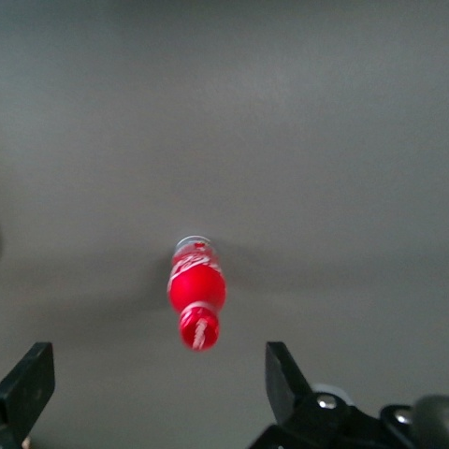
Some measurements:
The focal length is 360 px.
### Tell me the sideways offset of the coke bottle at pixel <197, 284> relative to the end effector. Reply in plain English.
The arm's lateral step to align the jaws with the coke bottle at pixel <197, 284> is 2.4 cm to the right.

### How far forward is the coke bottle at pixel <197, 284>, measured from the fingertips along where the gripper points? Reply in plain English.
Ignoring sideways offset, the coke bottle at pixel <197, 284> is ahead of the fingertips along the gripper's pointing direction by 12.5 cm.

